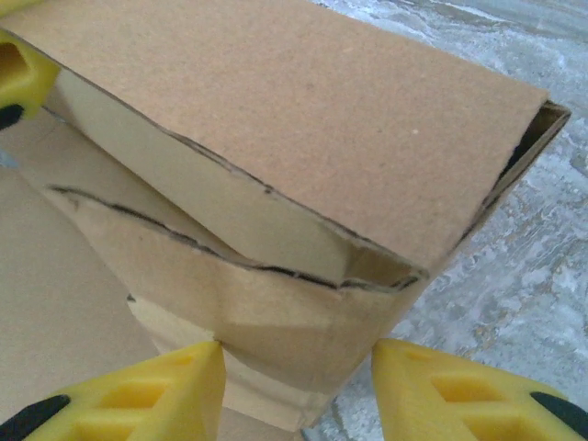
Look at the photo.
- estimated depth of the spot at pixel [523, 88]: 6.7 cm
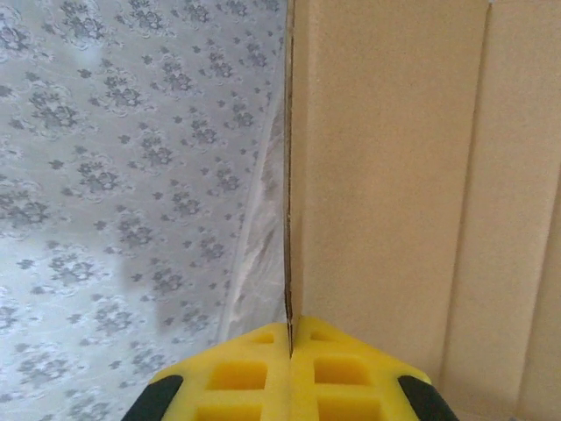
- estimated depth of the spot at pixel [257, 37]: 61.1 cm
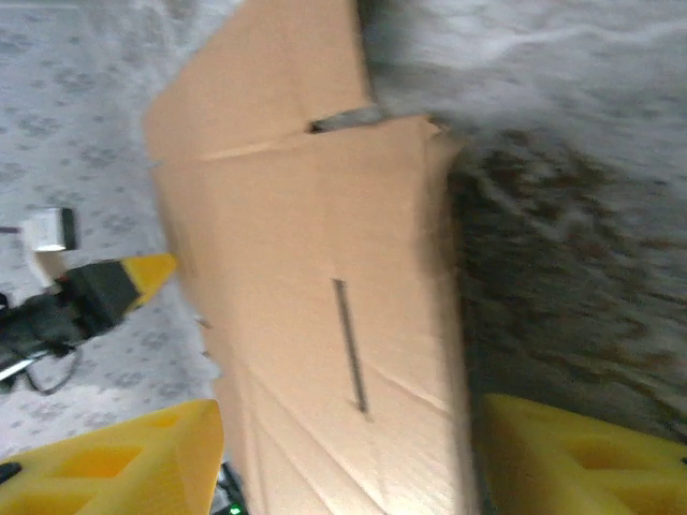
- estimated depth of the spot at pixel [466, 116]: 8.8 cm
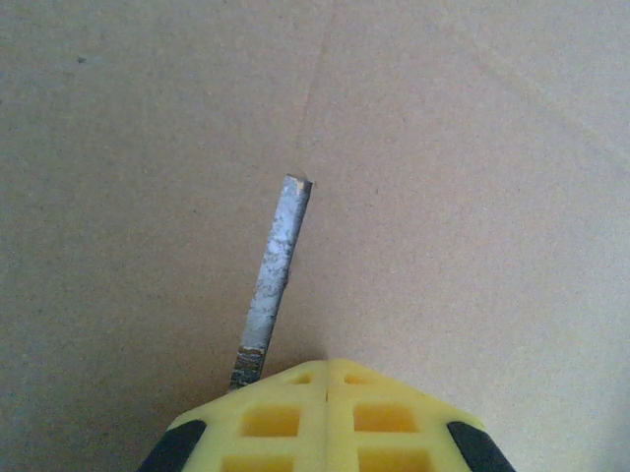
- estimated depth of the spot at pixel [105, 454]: 7.4 cm
